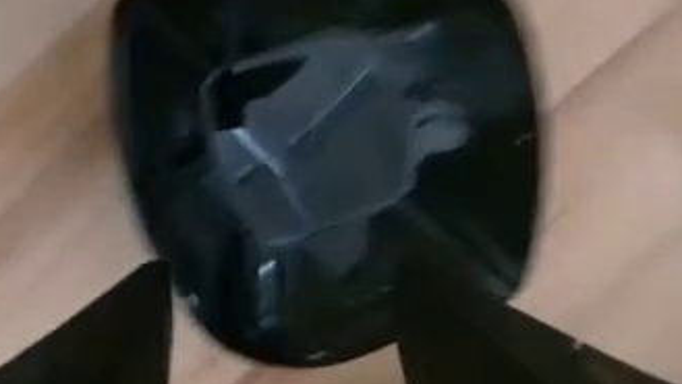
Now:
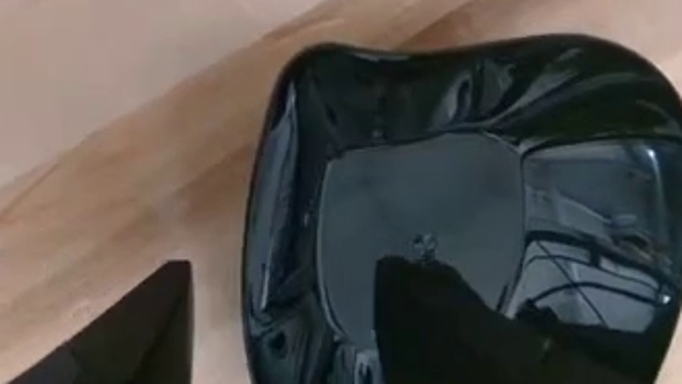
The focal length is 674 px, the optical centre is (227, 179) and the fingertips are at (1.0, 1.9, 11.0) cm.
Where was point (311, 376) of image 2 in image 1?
[222, 259]
